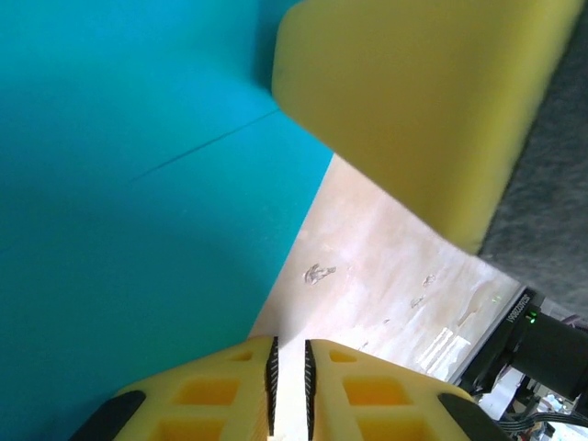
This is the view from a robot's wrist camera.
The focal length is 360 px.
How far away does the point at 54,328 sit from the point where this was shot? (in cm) Depth: 5 cm.
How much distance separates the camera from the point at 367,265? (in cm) Roughly 11 cm.
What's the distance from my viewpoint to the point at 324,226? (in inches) 4 in from the camera.
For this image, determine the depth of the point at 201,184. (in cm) I'd say 6 cm.
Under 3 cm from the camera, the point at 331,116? Nope
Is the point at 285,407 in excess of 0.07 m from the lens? Yep
